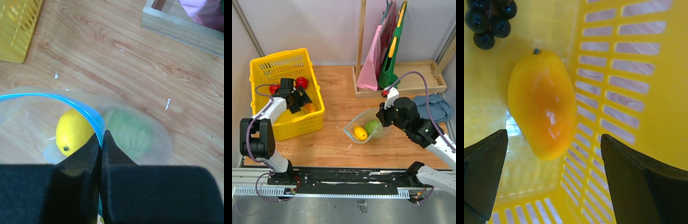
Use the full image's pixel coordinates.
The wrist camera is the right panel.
[request] Along the gripper's forward direction, how far do the fingertips have left to the orange-yellow mango near <539, 105>?
[reply] That'd be 3.3 centimetres.
[request] For the next grasp on the orange-yellow mango near <539, 105>, shift left or shift right?
[reply] Confirmed: left.
